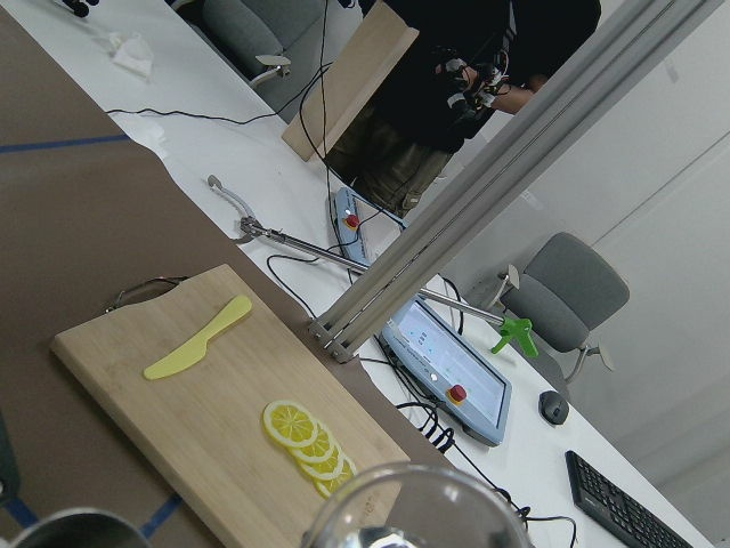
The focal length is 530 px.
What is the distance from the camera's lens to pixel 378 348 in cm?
95.7

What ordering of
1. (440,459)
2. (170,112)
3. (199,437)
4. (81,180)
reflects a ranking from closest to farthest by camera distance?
(199,437)
(81,180)
(440,459)
(170,112)

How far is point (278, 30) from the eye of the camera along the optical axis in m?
2.26

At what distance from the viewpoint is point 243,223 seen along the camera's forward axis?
0.94 m

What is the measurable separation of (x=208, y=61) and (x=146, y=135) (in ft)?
1.66

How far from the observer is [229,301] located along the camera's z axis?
23.83 inches

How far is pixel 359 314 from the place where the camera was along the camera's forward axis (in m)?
0.65

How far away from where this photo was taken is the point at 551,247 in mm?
2270

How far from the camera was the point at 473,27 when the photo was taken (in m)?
1.09

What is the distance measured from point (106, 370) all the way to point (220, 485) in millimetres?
139

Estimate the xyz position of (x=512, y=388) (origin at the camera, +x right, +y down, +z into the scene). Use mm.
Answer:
(333, 265, 1200)

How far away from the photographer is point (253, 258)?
35.63 inches

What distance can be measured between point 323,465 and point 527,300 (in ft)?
6.29

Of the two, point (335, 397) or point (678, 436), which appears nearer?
point (335, 397)

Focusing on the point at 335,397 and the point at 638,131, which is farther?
the point at 638,131

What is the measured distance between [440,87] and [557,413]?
0.92 meters

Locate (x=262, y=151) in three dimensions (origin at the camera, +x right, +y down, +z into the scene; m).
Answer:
(-0.236, -0.275, 1.202)

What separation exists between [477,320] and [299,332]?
75.1cm

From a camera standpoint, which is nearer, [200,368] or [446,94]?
[200,368]

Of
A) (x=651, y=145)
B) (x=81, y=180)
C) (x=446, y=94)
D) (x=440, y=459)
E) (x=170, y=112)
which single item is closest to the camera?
(x=81, y=180)

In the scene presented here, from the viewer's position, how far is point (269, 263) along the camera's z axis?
925mm

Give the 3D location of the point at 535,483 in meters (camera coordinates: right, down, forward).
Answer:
(0.318, 0.398, 0.992)

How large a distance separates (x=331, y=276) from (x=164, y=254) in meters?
0.44
